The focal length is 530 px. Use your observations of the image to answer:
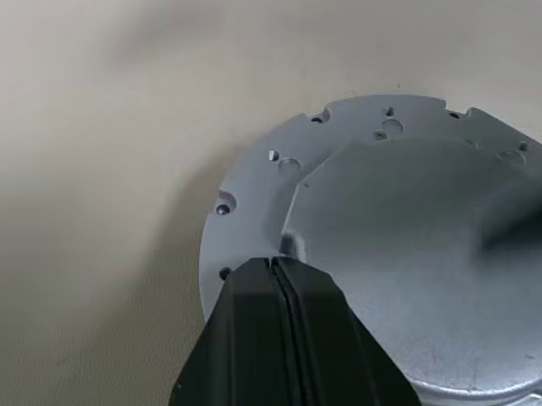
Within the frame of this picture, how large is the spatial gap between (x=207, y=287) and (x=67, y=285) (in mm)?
40

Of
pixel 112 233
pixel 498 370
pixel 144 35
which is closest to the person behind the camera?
pixel 498 370

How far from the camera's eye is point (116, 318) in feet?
0.395

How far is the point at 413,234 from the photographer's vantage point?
0.112 meters

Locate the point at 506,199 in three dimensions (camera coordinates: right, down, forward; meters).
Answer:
(0.051, -0.001, 0.118)

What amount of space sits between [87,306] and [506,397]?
91 millimetres

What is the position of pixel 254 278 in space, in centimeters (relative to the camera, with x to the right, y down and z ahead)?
(-0.3, 1.3, 9.0)

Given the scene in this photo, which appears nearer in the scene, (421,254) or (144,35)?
(421,254)

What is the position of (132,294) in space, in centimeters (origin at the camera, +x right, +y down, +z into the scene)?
(-3.4, 2.3, 12.5)

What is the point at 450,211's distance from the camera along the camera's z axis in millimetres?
116

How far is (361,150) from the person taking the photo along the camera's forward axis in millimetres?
125

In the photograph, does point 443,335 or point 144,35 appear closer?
point 443,335

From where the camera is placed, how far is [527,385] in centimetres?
9.8

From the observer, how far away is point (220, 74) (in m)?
0.176

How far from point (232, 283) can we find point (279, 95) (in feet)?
0.332

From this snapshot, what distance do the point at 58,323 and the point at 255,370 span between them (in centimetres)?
7.4

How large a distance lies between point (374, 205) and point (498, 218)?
0.026 metres

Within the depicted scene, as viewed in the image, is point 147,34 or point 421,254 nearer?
point 421,254

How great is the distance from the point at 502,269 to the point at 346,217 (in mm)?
33

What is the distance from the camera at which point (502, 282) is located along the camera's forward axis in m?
0.108

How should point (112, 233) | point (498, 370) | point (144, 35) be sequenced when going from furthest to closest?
point (144, 35), point (112, 233), point (498, 370)

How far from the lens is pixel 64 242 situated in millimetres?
130

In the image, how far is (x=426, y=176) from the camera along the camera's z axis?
0.396ft
